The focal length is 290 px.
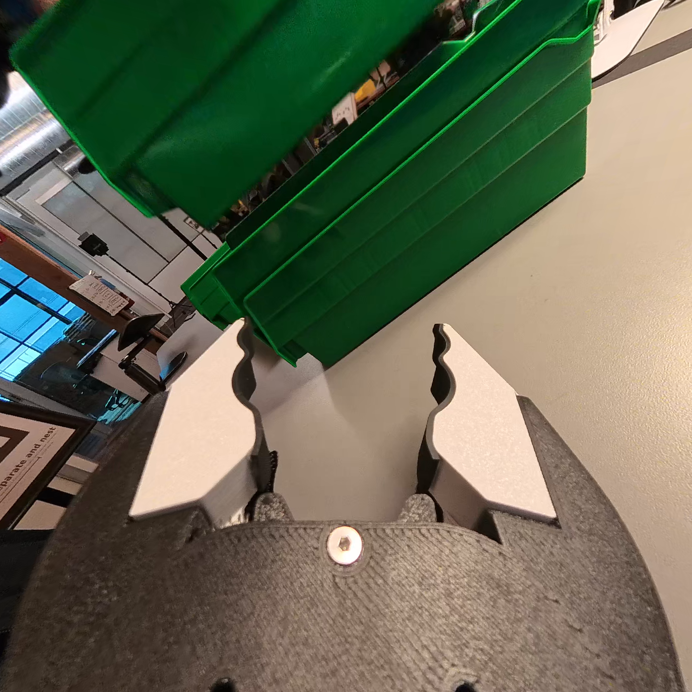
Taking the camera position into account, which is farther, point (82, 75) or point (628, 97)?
point (628, 97)

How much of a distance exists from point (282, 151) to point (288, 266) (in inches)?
2.64

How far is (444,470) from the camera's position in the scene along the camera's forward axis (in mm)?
68

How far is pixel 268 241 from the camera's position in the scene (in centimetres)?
18.7

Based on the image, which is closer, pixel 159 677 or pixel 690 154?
pixel 159 677

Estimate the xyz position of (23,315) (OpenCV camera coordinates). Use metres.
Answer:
(-5.366, -0.506, 4.827)

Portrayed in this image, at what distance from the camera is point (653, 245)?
163 mm

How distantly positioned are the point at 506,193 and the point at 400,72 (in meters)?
4.342

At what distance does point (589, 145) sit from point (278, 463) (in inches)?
14.90

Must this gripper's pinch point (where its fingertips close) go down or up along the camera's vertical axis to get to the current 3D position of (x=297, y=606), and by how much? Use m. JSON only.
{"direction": "down", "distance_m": 0.054}

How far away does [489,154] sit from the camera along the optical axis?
0.638ft

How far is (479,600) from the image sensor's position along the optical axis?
0.147 ft

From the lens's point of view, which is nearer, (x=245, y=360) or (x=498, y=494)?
(x=498, y=494)

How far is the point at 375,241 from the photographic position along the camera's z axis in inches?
8.16

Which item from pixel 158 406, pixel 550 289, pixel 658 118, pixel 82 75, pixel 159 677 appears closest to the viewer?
pixel 159 677

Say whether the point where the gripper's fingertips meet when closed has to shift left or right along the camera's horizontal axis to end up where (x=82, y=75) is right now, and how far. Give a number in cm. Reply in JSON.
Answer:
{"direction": "left", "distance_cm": 12.1}

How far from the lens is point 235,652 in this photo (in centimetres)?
3.9

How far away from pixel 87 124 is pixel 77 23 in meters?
0.037

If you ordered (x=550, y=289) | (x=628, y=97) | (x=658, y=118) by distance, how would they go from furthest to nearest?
(x=628, y=97) → (x=658, y=118) → (x=550, y=289)

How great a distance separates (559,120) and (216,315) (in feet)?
1.346

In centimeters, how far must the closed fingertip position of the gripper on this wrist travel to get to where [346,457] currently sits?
9.9

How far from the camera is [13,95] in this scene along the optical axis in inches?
117.77

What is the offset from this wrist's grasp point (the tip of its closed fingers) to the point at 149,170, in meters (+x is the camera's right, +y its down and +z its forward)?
(-0.107, -0.082, 0.007)

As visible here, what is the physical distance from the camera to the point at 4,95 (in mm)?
189

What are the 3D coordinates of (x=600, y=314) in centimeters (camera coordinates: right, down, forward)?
(13.7, -1.7, 15.7)

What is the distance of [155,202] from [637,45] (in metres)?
0.508

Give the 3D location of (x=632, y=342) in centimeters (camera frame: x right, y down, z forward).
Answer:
(13.7, -0.2, 13.9)
